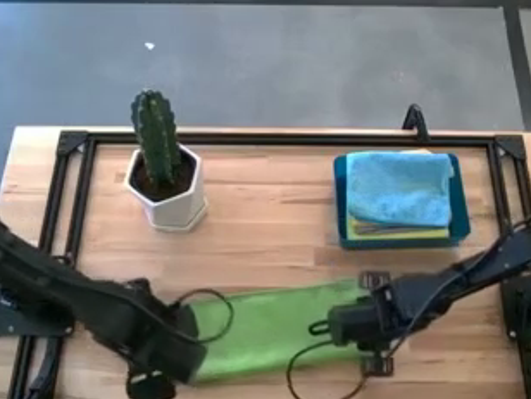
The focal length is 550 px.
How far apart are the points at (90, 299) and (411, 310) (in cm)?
42.6
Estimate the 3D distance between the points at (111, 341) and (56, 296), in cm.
8.3
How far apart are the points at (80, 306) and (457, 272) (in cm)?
48.2
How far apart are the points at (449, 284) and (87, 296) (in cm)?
46.6
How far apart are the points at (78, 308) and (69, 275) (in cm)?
4.0
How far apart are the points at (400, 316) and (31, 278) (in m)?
0.484
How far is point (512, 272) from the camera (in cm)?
69.7
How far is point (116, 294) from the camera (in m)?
0.650
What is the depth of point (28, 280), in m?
0.631
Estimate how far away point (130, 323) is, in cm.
64.2
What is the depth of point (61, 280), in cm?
64.2
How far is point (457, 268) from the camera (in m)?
0.738
